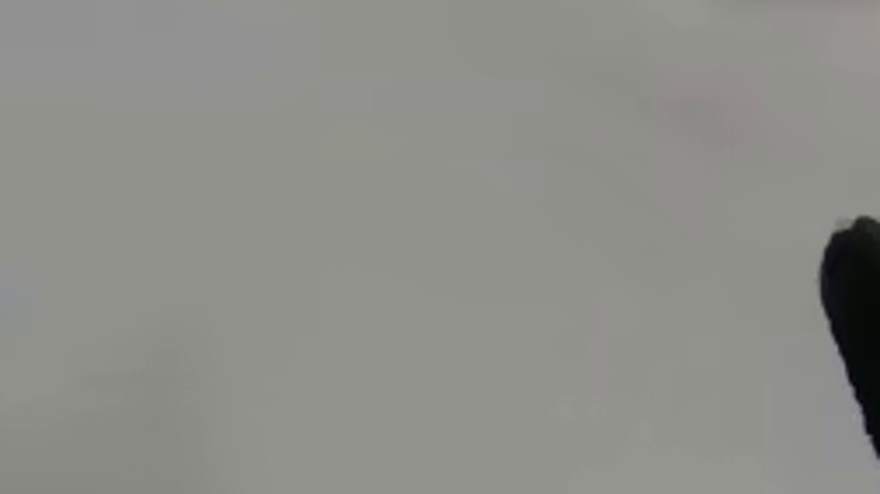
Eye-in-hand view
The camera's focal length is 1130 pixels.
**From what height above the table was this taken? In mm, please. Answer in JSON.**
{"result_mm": 228}

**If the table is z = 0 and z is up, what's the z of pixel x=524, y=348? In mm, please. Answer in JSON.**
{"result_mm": 0}

